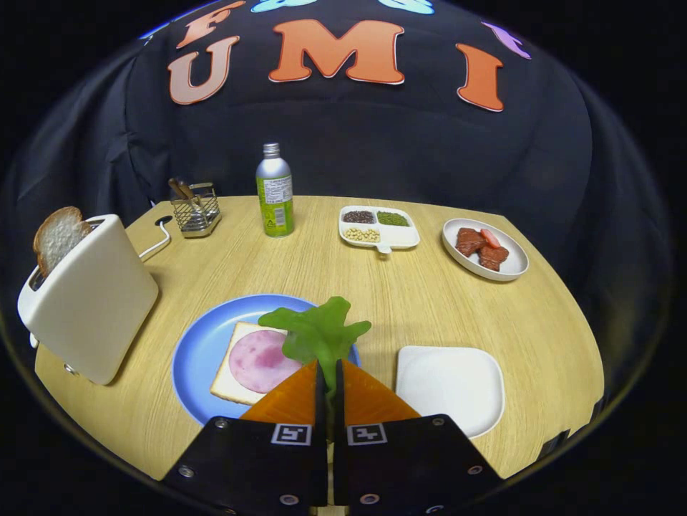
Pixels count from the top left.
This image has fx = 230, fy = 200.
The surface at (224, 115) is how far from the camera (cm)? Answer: ~52.8 centimeters
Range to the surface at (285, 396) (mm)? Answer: ~91 millimeters
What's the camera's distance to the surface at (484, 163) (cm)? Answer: ~56.9 centimeters
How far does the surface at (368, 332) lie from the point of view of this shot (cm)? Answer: ~27.8 centimeters
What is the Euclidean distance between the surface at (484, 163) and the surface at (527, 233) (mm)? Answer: ~359 millimeters
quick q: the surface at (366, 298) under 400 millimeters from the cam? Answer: yes
